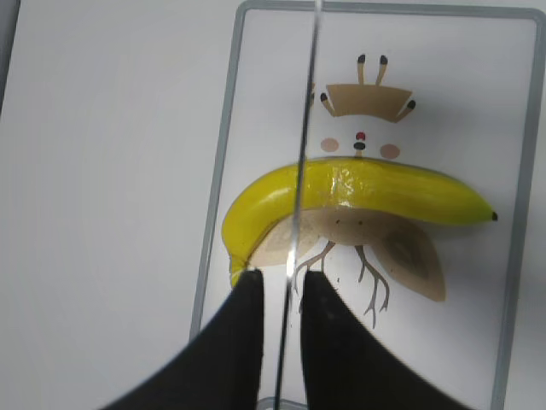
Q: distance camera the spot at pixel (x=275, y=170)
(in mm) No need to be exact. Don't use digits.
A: two hundred ninety-three millimetres
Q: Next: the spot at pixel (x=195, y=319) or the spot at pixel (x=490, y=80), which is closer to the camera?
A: the spot at pixel (x=490, y=80)
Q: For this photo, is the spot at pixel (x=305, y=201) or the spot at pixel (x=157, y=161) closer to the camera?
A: the spot at pixel (x=305, y=201)
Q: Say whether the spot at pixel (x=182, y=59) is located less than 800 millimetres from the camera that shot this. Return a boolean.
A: true
